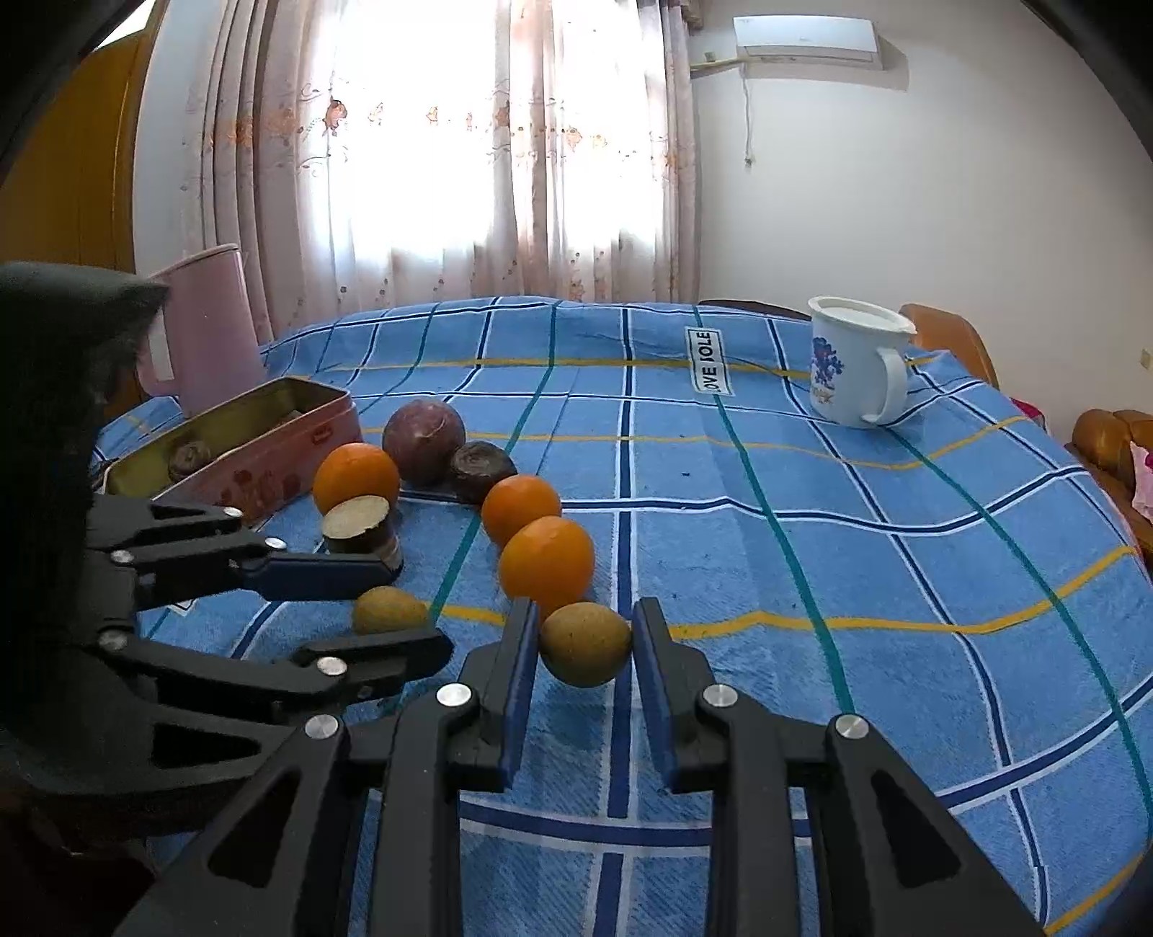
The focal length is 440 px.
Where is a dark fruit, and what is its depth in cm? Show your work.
Position in the image: (478, 466)
Endpoints: (452, 490), (501, 449)
Size in the image = sqrt((501 - 452)**2 + (490 - 449)**2) = 64 px
Actual size ~ 3.5 cm
Depth = focal length * actual size / size in the image = 440 * 3.5 / 64 = 24.1 cm
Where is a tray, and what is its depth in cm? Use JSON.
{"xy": [270, 453], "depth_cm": 21.8}
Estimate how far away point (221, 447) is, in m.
0.293
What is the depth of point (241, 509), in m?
0.207
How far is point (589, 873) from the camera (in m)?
0.085
